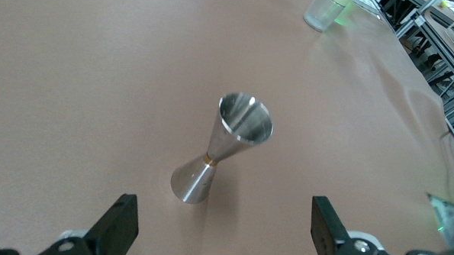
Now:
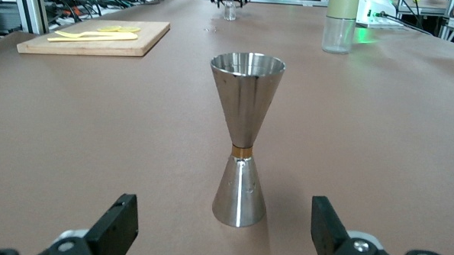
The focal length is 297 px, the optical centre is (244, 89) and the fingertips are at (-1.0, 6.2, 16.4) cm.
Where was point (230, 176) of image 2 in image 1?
[194, 171]
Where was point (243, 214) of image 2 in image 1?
[192, 196]
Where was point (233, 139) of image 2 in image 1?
[208, 153]
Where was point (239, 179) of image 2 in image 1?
[199, 175]
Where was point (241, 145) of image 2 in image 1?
[213, 158]
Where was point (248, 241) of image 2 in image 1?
[191, 215]
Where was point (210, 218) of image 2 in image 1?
[168, 190]
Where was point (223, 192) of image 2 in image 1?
[185, 179]
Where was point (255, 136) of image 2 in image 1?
[224, 158]
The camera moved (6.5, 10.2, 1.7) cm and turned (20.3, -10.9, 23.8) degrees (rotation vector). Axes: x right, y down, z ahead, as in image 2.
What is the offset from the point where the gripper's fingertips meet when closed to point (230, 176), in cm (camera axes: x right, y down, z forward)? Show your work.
In image 1: (194, 171)
Lens distortion: small
Without the rotation = (194, 171) rotated by (-20.3, 10.9, -23.8) degrees = (315, 304)
Parallax in y = 304 - 176 = 128 px
Pixels from centre = 304 - 89 = 215 px
Depth = (focal length × move down - pixels from centre × move ahead) / parallax = (297 × 10.2 - 215 × 1.7) / 128 = (3029.4 - 365.5) / 128 = 2663.9 / 128 = 20.8 cm
Right of the camera = (x - centre x) × depth / focal length = (230 - 244) × 20.8 / 297 = -1.0 cm
Down from the camera = (y - centre y) × depth / focal length = (176 - 89) × 20.8 / 297 = 6.1 cm
Offset = (right, down, depth) - fingertips = (-1.0, 6.1, 20.8) - (-1.0, 6.2, 16.4) = (0.0, -0.1, 4.4) cm
If I closed now, would that point be between the fingertips? no
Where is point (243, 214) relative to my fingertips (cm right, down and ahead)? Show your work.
In image 1: (192, 196)
Lens distortion: small
Without the rotation = (192, 196) rotated by (-20.3, 10.9, -23.8) degrees = (326, 339)
Parallax in y = 339 - 214 = 125 px
Pixels from centre = 339 - 89 = 250 px
Depth = (focal length × move down - pixels from centre × move ahead) / parallax = (297 × 10.2 - 250 × 1.7) / 125 = (3029.4 - 425) / 125 = 2604.4 / 125 = 20.8 cm
Right of the camera = (x - centre x) × depth / focal length = (243 - 244) × 20.8 / 297 = -0.1 cm
Down from the camera = (y - centre y) × depth / focal length = (214 - 89) × 20.8 / 297 = 8.8 cm
Offset = (right, down, depth) - fingertips = (-0.1, 8.8, 20.8) - (-1.0, 6.2, 16.4) = (0.9, 2.6, 4.4) cm
If I closed now, would that point be between the fingertips? no
